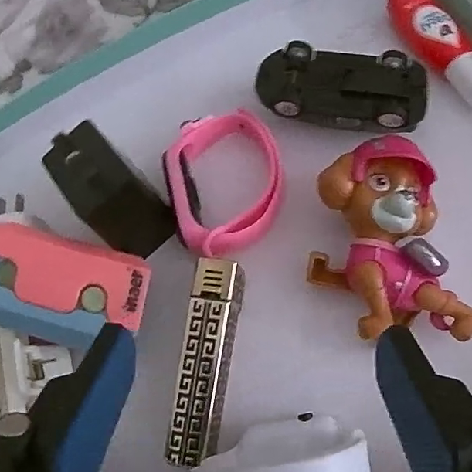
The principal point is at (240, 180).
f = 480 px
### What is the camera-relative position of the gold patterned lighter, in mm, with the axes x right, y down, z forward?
(-14, 37, 170)

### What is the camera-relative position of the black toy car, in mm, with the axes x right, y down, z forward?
(21, -53, 197)

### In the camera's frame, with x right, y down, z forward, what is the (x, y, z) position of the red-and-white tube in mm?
(87, -78, 200)

